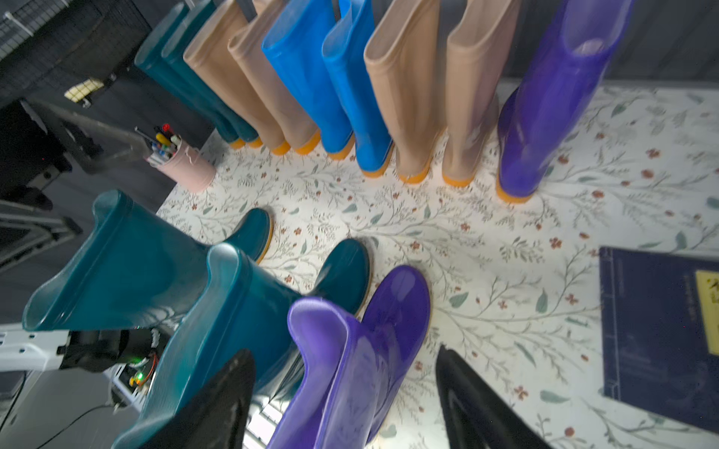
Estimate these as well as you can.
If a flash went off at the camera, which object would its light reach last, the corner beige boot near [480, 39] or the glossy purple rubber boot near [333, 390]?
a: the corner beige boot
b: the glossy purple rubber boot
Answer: a
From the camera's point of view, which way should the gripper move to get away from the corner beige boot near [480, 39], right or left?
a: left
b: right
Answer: a
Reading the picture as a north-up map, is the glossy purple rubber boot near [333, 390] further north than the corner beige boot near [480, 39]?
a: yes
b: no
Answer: b
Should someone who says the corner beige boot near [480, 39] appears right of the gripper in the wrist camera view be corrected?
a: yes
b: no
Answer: b
